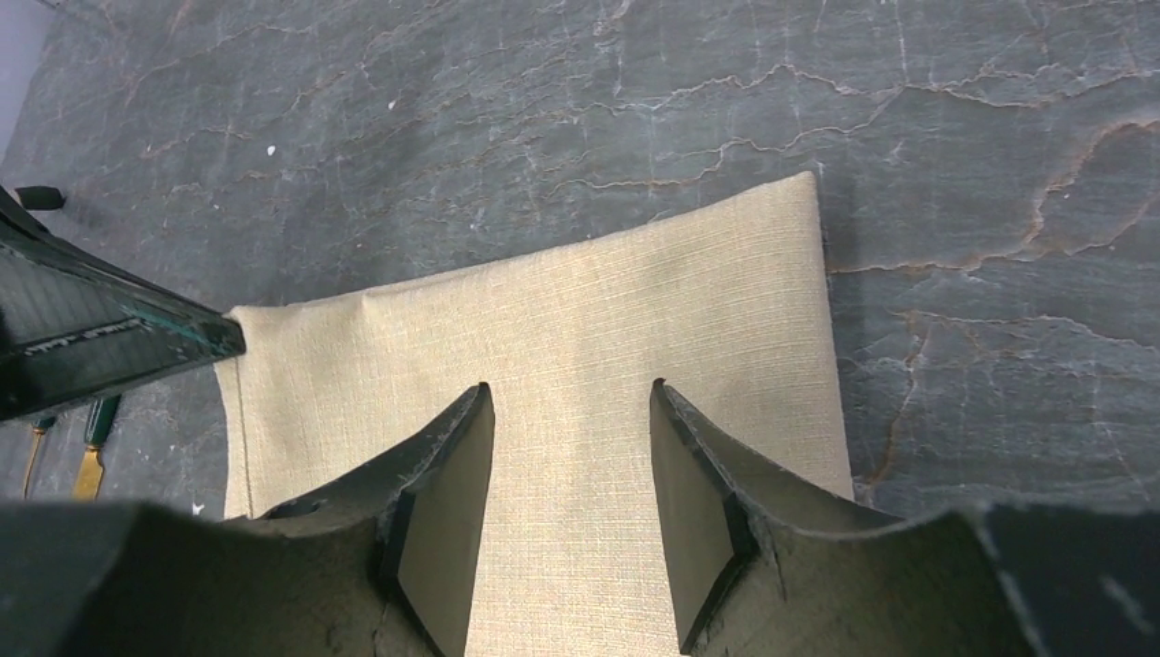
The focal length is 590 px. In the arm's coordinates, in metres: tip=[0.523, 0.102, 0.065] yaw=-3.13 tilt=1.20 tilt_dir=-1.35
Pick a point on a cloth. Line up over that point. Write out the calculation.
Cloth: pixel (683, 300)
Where the gripper would land: (647, 419)
Error right in the image ≈ 0.017 m
Error up in the image ≈ 0.036 m
Image right, in the arm's axes = (cos(yaw), sin(yaw)) = (cos(-3.13), sin(-3.13)) = (-1.000, -0.012)
Image up, in the arm's axes = (-sin(yaw), cos(yaw)) = (0.012, -1.000)
Move = error right * image right + error up * image up = 0.017 * (-1.000, -0.012) + 0.036 * (0.012, -1.000) = (-0.017, -0.036) m
New position = tip + move = (0.523, 0.102) + (-0.017, -0.036) = (0.506, 0.066) m
Length of the move = sqrt((-0.017)^2 + (-0.036)^2) = 0.040 m
Lined up already (within 0.02 m)? 0.040 >= 0.02, so no
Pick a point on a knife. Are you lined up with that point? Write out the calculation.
Knife: pixel (103, 427)
Where the gripper would land: (647, 419)
Error right in the image ≈ -0.362 m
Error up in the image ≈ 0.014 m
Image right, in the arm's axes = (cos(yaw), sin(yaw)) = (cos(-3.13), sin(-3.13)) = (-1.000, -0.012)
Image up, in the arm's axes = (-sin(yaw), cos(yaw)) = (0.012, -1.000)
Move = error right * image right + error up * image up = -0.362 * (-1.000, -0.012) + 0.014 * (0.012, -1.000) = (0.362, -0.010) m
New position = tip + move = (0.523, 0.102) + (0.362, -0.010) = (0.885, 0.092) m
Length of the move = sqrt(0.362^2 + (-0.010)^2) = 0.362 m
Lined up (within 0.02 m)? 0.362 >= 0.02, so no
